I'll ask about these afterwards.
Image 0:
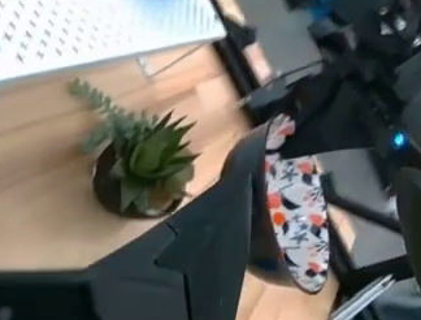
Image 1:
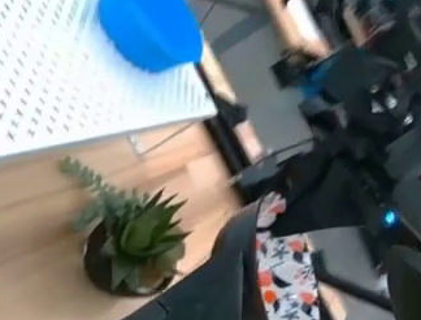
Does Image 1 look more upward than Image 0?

yes

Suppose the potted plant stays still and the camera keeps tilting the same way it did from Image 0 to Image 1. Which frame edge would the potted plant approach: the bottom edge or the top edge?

the bottom edge

